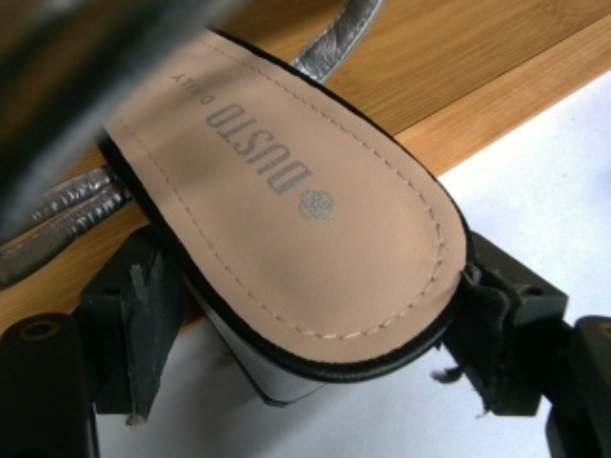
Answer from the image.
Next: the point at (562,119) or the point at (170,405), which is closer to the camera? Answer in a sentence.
The point at (170,405) is the nearer one.
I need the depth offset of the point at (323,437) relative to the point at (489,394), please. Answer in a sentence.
Depth difference is 1.9 in.
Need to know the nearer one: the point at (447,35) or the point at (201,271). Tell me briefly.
Looks like the point at (201,271).
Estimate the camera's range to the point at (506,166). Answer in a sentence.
I'd estimate 6.7 in.
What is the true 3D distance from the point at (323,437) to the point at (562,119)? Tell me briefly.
Approximately 6.3 in.
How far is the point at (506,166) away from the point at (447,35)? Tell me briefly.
Roughly 2.5 in.
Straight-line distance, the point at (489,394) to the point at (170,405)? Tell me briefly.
Roughly 3.5 in in a straight line.
